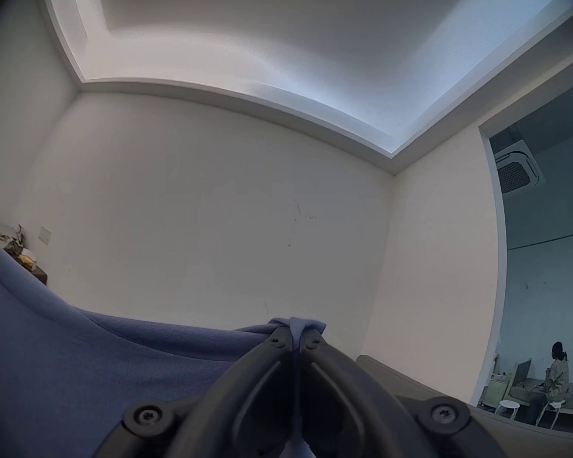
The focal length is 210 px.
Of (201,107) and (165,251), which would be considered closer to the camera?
(165,251)

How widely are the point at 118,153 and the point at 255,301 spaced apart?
55.53 inches

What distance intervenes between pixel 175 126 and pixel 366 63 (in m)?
1.41

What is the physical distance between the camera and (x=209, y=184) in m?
1.23

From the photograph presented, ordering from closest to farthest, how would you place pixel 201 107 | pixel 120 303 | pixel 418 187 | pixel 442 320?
pixel 442 320, pixel 120 303, pixel 418 187, pixel 201 107

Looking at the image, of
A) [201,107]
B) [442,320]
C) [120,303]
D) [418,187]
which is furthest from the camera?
[201,107]

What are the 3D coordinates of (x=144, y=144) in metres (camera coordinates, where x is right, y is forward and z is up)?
(-0.999, 1.199, 0.605)

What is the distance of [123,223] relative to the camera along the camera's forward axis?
1055mm

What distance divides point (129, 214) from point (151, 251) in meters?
0.29

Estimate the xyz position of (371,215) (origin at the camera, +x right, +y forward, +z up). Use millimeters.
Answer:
(599, 1414, 102)

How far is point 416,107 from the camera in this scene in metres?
1.24

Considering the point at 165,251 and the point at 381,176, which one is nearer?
the point at 165,251

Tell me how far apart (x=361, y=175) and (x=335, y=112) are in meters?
0.56

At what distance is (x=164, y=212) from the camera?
3.701 feet

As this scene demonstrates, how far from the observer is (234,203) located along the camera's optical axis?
123.0 cm

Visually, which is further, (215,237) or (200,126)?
(200,126)

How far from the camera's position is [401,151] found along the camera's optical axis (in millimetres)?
1291

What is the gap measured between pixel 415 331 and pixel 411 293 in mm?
215

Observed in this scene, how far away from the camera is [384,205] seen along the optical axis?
4.801 feet

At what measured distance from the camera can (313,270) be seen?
4.040ft

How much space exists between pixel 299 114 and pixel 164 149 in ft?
3.11

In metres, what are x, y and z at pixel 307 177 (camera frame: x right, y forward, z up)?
(0.139, 1.379, 0.347)

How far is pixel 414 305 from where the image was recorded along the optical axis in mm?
912
